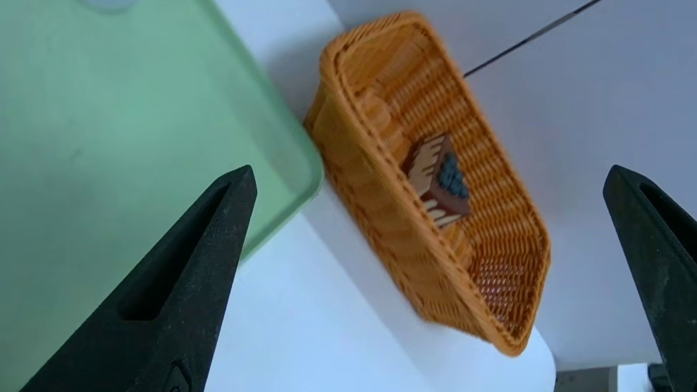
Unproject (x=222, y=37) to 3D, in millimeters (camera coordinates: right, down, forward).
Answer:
(-98, -125, 372)

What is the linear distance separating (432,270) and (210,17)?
0.876 feet

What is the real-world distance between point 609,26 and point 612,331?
36.6cm

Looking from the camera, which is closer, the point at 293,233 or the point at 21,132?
the point at 21,132

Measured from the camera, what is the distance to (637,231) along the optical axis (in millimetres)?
97

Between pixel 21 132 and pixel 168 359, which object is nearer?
pixel 168 359

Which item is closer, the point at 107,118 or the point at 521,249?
the point at 107,118

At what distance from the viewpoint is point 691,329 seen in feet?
0.25

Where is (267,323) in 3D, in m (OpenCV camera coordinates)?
(-0.054, 0.087, 0.316)

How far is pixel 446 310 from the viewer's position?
38.5 cm

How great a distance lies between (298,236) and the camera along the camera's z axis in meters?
0.36

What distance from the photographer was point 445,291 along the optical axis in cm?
37.0

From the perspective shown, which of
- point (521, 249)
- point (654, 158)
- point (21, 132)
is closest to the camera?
point (21, 132)

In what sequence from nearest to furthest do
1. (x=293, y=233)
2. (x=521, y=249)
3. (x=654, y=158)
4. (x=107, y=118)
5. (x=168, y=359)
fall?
(x=168, y=359) → (x=107, y=118) → (x=293, y=233) → (x=654, y=158) → (x=521, y=249)

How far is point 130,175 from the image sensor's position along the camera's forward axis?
286 millimetres

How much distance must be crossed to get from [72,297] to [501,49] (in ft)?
1.30

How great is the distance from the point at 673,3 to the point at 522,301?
282 millimetres

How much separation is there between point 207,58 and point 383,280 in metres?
0.23

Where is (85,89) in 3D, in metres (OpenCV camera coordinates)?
(-0.155, -0.063, 0.285)

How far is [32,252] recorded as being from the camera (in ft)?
0.78

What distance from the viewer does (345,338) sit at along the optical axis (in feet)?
1.18

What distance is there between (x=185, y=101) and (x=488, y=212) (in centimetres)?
32.8

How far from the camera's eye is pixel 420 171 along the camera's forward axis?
437mm
